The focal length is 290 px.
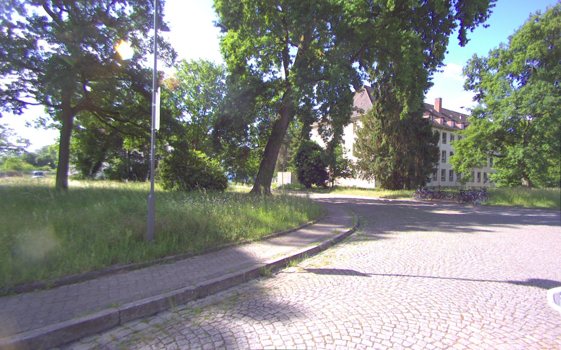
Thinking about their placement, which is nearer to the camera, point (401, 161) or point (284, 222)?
point (284, 222)

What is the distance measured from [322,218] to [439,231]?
3.85 meters

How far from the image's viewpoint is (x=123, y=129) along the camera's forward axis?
81.3 feet

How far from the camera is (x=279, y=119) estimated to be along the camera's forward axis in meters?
19.2

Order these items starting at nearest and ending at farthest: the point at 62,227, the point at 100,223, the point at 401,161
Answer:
the point at 62,227
the point at 100,223
the point at 401,161

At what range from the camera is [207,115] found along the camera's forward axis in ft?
121

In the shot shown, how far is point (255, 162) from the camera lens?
2336cm

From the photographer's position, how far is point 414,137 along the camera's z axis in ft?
105

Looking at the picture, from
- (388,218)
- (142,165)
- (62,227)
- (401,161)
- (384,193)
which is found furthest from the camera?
(142,165)

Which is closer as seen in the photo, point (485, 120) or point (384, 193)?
point (384, 193)

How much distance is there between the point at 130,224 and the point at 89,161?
43664 millimetres

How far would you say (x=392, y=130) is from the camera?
102 ft

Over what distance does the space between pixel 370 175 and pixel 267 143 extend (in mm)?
23452

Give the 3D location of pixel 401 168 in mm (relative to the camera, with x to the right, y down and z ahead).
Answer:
(12642, -923, 30719)

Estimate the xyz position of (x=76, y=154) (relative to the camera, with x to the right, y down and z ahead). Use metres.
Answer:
(-28.40, -3.03, 39.63)

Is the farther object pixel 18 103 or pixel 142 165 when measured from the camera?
pixel 142 165

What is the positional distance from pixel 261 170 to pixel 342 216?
9.05m

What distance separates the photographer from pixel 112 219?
19.6 feet

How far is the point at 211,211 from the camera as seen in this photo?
7.19 metres

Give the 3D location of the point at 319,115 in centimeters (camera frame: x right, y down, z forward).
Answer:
(180, -288, 1404)

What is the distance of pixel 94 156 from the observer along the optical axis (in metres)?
39.6

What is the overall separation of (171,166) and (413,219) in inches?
735

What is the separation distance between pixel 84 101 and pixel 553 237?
23.8 meters
